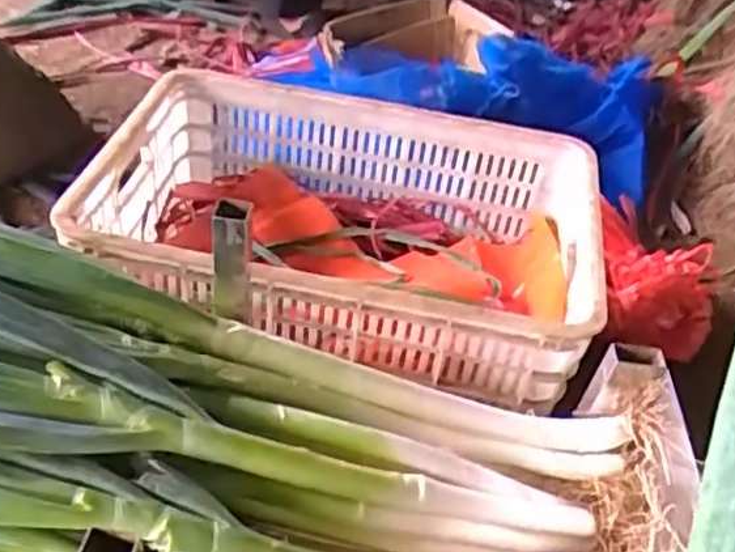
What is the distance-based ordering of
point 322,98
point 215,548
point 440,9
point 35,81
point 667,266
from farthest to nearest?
point 440,9
point 35,81
point 667,266
point 322,98
point 215,548

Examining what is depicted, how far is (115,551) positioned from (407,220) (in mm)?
688

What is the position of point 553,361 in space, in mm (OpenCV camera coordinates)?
(169, 78, 734)

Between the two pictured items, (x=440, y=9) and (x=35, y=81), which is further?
(x=440, y=9)

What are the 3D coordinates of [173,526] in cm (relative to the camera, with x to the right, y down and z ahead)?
(-11.5, 14.8, 46.7)

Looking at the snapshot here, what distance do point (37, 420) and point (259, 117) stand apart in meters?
0.58

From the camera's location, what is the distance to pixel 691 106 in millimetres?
1526

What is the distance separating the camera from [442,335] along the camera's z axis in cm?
74.7

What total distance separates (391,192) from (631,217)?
1.557ft

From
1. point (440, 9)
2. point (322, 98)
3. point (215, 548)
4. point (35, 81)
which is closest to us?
point (215, 548)

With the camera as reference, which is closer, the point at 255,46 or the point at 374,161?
the point at 374,161

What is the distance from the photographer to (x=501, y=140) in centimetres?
95.5

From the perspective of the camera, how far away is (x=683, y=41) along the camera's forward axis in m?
1.63

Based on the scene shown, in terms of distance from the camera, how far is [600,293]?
2.446ft

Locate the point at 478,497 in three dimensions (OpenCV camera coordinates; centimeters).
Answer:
(8.1, 16.2, 58.3)

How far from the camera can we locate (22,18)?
1624mm

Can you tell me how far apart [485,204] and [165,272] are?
0.42 meters

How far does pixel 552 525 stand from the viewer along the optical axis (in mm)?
594

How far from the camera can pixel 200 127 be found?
992 millimetres

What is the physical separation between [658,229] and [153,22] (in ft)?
3.22

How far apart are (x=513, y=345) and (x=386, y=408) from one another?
0.526 feet

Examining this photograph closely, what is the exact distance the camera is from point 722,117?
134.5cm
